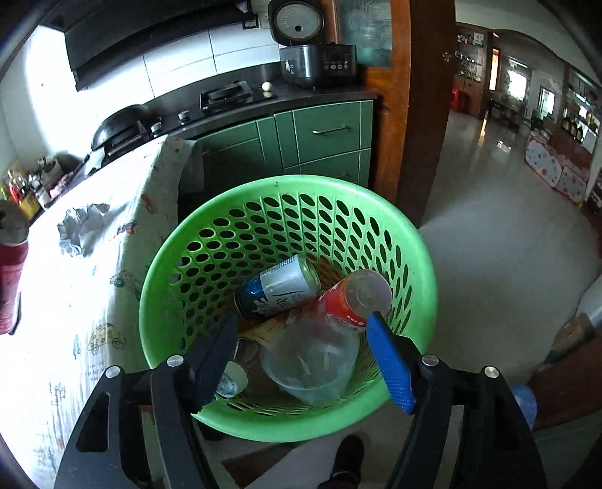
How far is it from the surface at (x=294, y=236) over to the surface at (x=210, y=145)? Round it. It's about 20 inches.
From the camera, how far is the surface at (x=291, y=272)? Round it. The camera is 11 inches from the surface at (x=291, y=272).
The surface at (x=210, y=145) vs the surface at (x=322, y=137): is the first one nearer the camera? yep
